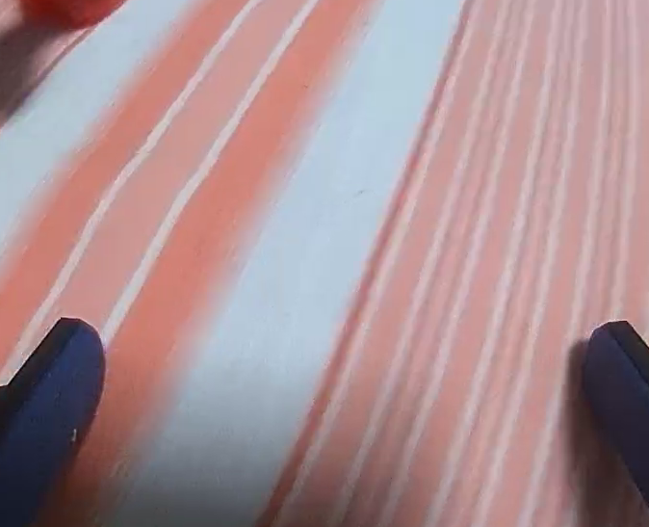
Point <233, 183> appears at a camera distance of 13.2 cm.
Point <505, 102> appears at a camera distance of 14.1 cm.
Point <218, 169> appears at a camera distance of 13.4 cm.
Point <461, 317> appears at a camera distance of 11.5 cm.
